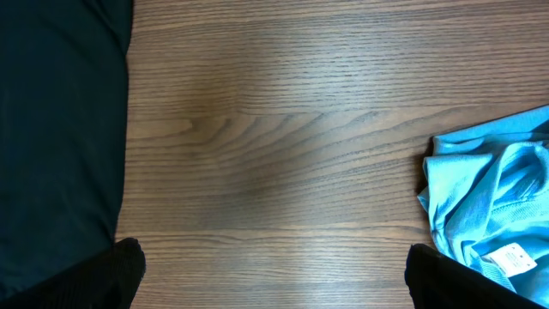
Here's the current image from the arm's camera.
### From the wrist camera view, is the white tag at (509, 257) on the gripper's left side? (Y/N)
N

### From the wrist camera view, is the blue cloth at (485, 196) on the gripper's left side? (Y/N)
N

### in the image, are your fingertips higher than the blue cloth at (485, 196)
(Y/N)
N

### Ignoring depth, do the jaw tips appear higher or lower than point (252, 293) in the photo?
higher

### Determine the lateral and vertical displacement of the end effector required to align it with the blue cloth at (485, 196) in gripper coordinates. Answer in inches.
8 in right, 3 in down

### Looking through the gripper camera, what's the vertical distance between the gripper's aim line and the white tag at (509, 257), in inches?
6 in down

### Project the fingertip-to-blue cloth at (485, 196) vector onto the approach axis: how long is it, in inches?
around 6 in

